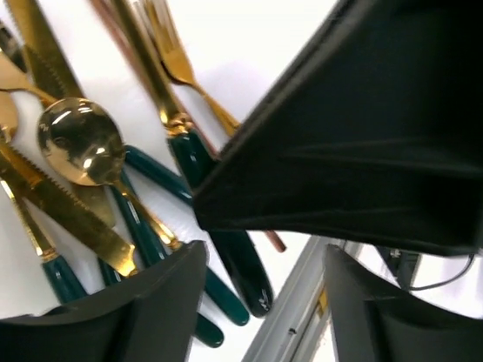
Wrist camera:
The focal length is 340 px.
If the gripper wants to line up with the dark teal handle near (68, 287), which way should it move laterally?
Left.
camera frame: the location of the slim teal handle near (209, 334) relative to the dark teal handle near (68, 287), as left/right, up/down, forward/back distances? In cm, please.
6.1 centimetres to the right, then 4.4 centimetres down, then 5.8 centimetres forward.
